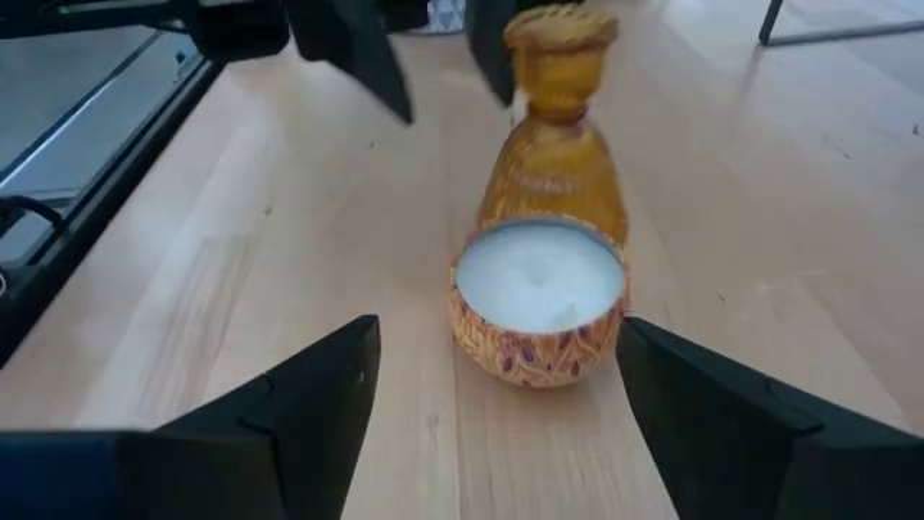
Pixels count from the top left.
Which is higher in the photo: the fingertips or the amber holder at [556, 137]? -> The amber holder at [556, 137] is higher in the photo.
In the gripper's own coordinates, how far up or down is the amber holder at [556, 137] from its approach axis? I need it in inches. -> Move the gripper 1.4 in up.
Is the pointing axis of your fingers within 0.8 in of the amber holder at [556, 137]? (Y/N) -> N.
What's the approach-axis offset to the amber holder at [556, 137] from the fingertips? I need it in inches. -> About 3.2 in along the axis.
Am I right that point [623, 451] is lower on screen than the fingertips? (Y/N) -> Y.
